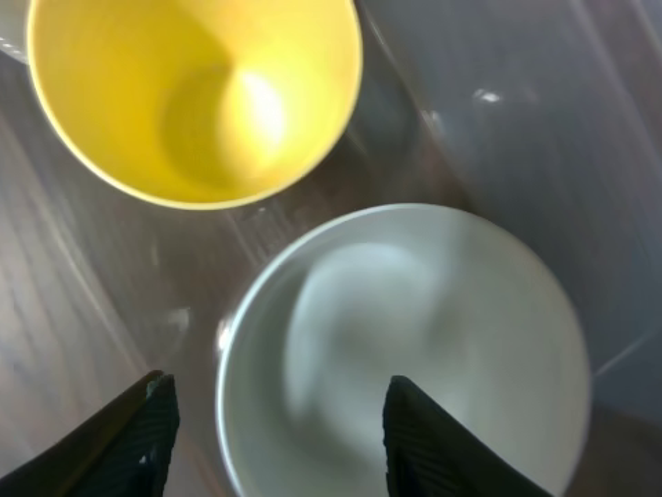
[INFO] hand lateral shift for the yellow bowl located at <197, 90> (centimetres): left: 3.2
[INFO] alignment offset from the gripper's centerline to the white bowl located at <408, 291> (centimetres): right: 5.8, down: 2.8
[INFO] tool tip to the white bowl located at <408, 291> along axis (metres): 0.098
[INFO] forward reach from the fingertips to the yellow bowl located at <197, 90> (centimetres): 12.2
